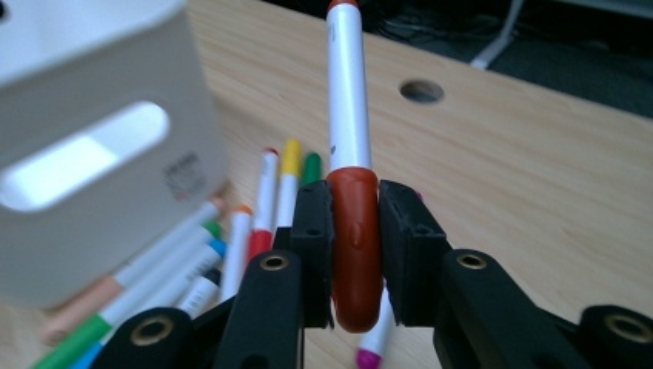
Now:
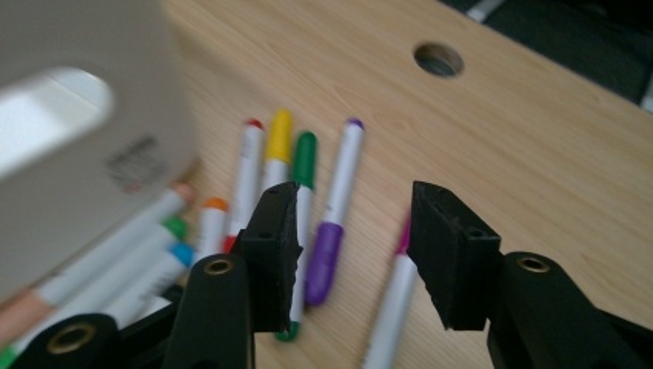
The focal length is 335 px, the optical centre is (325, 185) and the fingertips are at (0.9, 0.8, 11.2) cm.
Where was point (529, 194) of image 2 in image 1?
[510, 185]
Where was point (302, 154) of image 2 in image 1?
[309, 169]
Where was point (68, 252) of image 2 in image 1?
[136, 246]
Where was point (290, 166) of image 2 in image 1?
[300, 179]
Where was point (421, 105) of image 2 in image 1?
[408, 126]
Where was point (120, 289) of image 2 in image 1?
[173, 273]
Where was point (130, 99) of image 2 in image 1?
[181, 123]
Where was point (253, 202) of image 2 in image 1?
[272, 206]
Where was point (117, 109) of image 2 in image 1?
[172, 130]
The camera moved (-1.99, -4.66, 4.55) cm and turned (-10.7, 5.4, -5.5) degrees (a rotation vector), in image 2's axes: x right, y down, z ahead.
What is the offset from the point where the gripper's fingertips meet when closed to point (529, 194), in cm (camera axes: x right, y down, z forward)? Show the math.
In image 1: (510, 185)
Lens distortion: small
With the camera's turn undone = (510, 185) rotated by (10.7, -5.4, 5.5) degrees = (475, 139)
Disparity in y = 139 − 194 = -55 px
Pixels from centre = 139 − 185 = -46 px
Depth = (focal length × move down − pixels from centre × move ahead) ÷ disparity = (335 × (-4.66) − (-46) × 4.55) ÷ (-55) = (-1561.1 − (-209.3)) ÷ (-55) = -1351.8 ÷ (-55) = 24.6 cm
Right of the camera = (x − centre x) × depth ÷ focal length = (529 − 325) × 24.6 ÷ 335 = 15.0 cm
Down from the camera = (y − centre y) × depth ÷ focal length = (194 − 185) × 24.6 ÷ 335 = 0.7 cm
Offset = (right, down, depth) − fingertips = (15.0, 0.7, 24.6) − (0.9, 0.8, 11.2) = (14.1, -0.1, 13.4) cm
Between the fingers? no
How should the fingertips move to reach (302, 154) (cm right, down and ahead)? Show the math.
In image 1: (309, 169)
Lens distortion: small
With the camera's turn undone = (309, 169) rotated by (10.7, -5.4, 5.5) degrees = (281, 102)
Disparity in y = 102 − 154 = -52 px
Pixels from centre = 102 − 185 = -83 px
Depth = (focal length × move down − pixels from centre × move ahead) ÷ disparity = (335 × (-4.66) − (-83) × 4.55) ÷ (-52) = (-1561.1 − (-377.65)) ÷ (-52) = -1183.45 ÷ (-52) = 22.8 cm
Right of the camera = (x − centre x) × depth ÷ focal length = (302 − 325) × 22.8 ÷ 335 = -1.6 cm
Down from the camera = (y − centre y) × depth ÷ focal length = (154 − 185) × 22.8 ÷ 335 = -2.1 cm
Offset = (right, down, depth) − fingertips = (-1.6, -2.1, 22.8) − (0.9, 0.8, 11.2) = (-2.5, -2.9, 11.6) cm
Between the fingers? no
